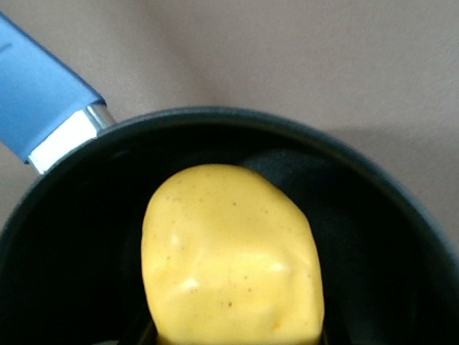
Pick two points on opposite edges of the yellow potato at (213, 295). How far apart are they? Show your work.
True size ≈ 5.4 cm
Opposite edges: (147, 302), (321, 286)
Size in pixels = sqrt((321 - 147)^2 + (302 - 286)^2) = 175 px
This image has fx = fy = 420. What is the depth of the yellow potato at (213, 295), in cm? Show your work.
Depth = focal length * true size / size in pixels = 420 * 5.4 / 175 = 13.0 cm
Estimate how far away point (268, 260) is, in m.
0.126
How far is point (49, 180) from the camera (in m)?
0.133
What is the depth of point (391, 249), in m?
0.190
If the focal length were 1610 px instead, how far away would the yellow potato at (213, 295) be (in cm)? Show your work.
Depth = focal length * true size / size in pixels = 1610 * 5.4 / 175 = 49.7 cm
